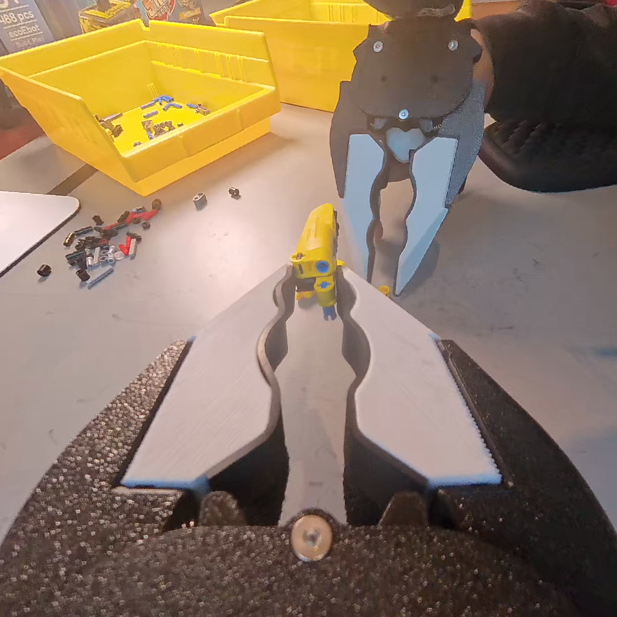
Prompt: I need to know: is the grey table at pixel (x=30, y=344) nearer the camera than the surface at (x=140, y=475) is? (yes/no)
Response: no

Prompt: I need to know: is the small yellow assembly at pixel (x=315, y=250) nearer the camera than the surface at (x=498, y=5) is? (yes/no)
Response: yes

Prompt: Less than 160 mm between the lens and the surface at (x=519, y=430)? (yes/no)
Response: yes

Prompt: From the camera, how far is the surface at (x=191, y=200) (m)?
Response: 0.383 m

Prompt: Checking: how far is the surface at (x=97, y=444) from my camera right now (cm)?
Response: 7.1 cm

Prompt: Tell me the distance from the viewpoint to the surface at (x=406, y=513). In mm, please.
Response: 58 mm

